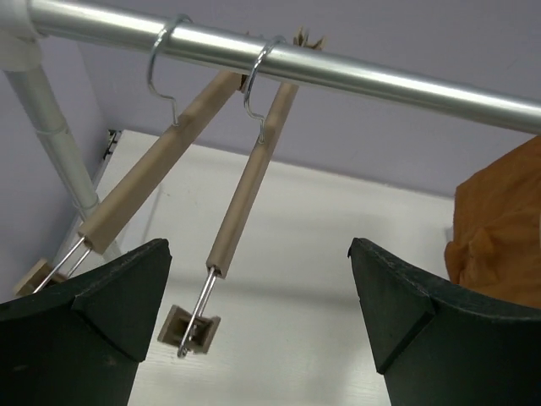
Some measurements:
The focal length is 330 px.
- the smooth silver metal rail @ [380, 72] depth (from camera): 18 centimeters
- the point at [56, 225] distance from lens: 55 centimeters
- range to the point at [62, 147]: 25 centimeters
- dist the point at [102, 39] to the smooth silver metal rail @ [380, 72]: 15 centimeters
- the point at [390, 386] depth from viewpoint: 10 centimeters
